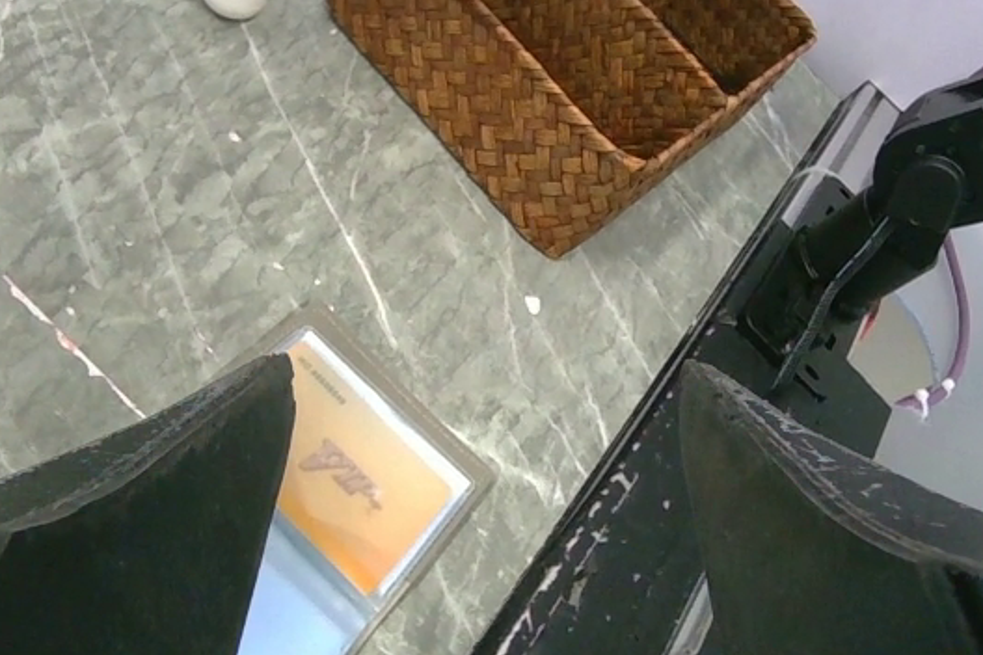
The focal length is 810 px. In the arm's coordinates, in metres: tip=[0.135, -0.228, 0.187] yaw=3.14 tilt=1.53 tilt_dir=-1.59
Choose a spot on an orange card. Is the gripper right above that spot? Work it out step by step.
Orange card: pixel (363, 494)
Spot straight below the gripper: (252, 599)
Gap right in the image ≈ 0.031 m
Gap up in the image ≈ 0.039 m
Image right, in the arm's axes = (cos(yaw), sin(yaw)) = (cos(3.14), sin(3.14)) = (-1.000, 0.002)
Image up, in the arm's axes = (-sin(yaw), cos(yaw)) = (-0.002, -1.000)
Move = gap right × image right + gap up × image up = 0.031 × (-1.000, 0.002) + 0.039 × (-0.002, -1.000) = (-0.031, -0.039) m
Goal = tip + move = (0.135, -0.228) + (-0.031, -0.039) = (0.104, -0.267) m
Distance to move = √((-0.031)² + (-0.039)²) = 0.050 m
Lined up (within 0.02 m)? 0.050 ≥ 0.02, so no
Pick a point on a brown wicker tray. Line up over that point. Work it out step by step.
Brown wicker tray: pixel (576, 51)
Spot straight below the gripper: (252, 599)
Gap right in the image ≈ 0.115 m
Gap up in the image ≈ 0.318 m
Image right, in the arm's axes = (cos(yaw), sin(yaw)) = (cos(3.14), sin(3.14)) = (-1.000, 0.002)
Image up, in the arm's axes = (-sin(yaw), cos(yaw)) = (-0.002, -1.000)
Move = gap right × image right + gap up × image up = 0.115 × (-1.000, 0.002) + 0.318 × (-0.002, -1.000) = (-0.116, -0.318) m
Goal = tip + move = (0.135, -0.228) + (-0.116, -0.318) = (0.019, -0.546) m
Distance to move = √((-0.116)² + (-0.318)²) = 0.338 m
Already lined up (within 0.02 m)? 0.338 ≥ 0.02, so no
